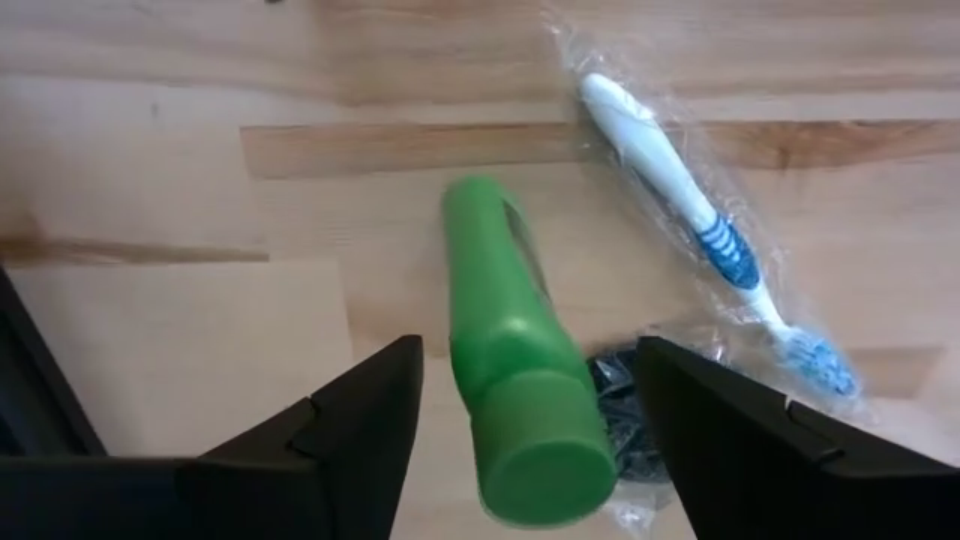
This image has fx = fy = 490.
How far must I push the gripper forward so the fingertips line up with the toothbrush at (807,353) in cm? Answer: 6.1 centimetres
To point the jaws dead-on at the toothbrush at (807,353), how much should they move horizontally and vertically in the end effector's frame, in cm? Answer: 10.9 centimetres right; 3.3 centimetres down
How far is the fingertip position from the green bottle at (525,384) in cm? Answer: 3.4 centimetres
